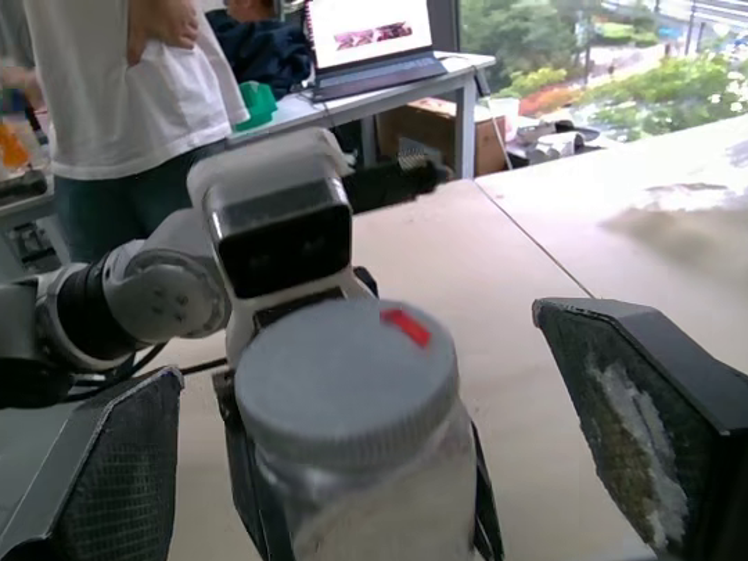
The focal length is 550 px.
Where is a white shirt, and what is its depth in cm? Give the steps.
Position in the image: (123, 118)
Edges: (43, 94), (226, 62)
Size in the image = sqrt((226 - 43)^2 + (94 - 62)^2) = 186 px
Real size: about 32.8 cm
Distance from the camera = focal length * real size / size in the image = 550 * 32.8 / 186 = 97.0 cm
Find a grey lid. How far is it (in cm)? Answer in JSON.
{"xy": [345, 384], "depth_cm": 10.0}
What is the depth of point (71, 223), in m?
0.997
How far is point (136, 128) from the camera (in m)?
0.942
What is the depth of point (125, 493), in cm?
7.5
